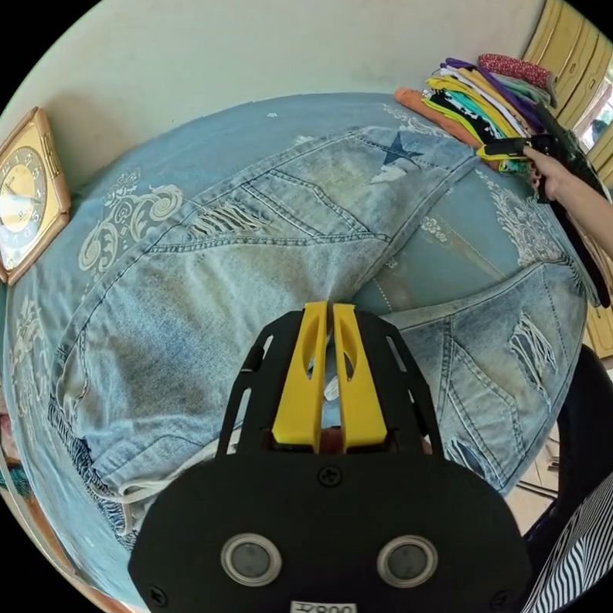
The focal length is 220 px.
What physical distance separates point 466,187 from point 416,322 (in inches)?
14.55

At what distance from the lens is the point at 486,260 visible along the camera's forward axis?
0.898 ft

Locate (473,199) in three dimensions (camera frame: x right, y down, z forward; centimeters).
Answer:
(33.8, -22.9, 33.2)

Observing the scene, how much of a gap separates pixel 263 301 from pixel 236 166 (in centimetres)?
27.4

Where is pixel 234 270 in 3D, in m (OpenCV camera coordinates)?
(-0.085, -0.042, 0.248)

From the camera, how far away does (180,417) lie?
17.7cm

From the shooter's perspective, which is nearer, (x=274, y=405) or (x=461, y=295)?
(x=274, y=405)

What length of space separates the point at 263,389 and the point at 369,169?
39.5 cm

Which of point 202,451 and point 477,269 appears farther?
point 477,269

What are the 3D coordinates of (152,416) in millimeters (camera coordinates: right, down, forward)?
(-162, 110, 176)

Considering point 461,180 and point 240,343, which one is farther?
point 461,180

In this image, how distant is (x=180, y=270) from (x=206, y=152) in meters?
0.290

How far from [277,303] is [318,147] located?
0.337m

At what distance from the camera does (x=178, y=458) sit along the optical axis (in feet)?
0.534

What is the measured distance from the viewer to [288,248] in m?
0.262

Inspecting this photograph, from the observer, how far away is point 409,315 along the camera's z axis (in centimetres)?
23.0

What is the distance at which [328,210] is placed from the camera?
290 millimetres

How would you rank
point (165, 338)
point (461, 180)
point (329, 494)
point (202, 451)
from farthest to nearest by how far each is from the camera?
point (461, 180), point (165, 338), point (202, 451), point (329, 494)

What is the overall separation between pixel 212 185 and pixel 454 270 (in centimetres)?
40.0

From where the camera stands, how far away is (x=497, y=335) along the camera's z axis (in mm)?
220

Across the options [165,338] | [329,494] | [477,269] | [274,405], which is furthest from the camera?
[477,269]

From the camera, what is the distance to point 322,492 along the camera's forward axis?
0.042 metres

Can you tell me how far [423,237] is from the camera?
28.0cm
